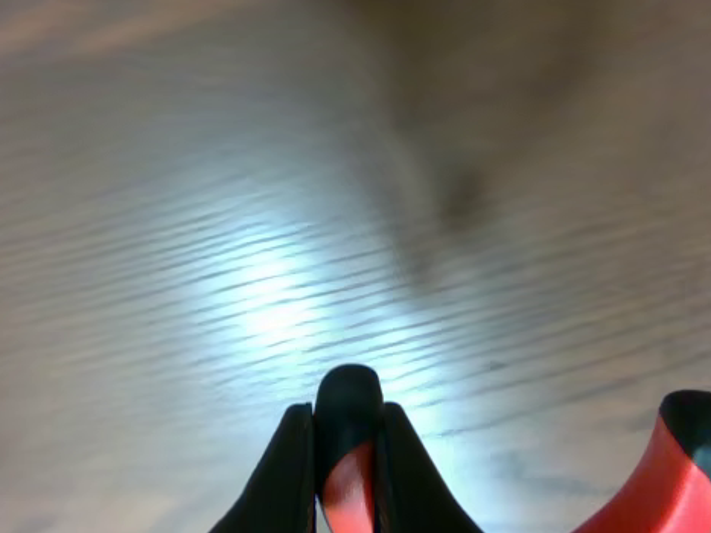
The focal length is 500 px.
- closer one (the spot at pixel x=299, y=370, the spot at pixel x=369, y=175): the spot at pixel x=369, y=175
- range the spot at pixel x=608, y=424 to the spot at pixel x=466, y=256: 97 mm
- nearer item, the spot at pixel x=646, y=57 vs the spot at pixel x=466, y=256: the spot at pixel x=646, y=57
- the spot at pixel x=608, y=424 z-depth: 195 mm
- the spot at pixel x=614, y=469 vs the spot at pixel x=224, y=226 nearer: the spot at pixel x=224, y=226
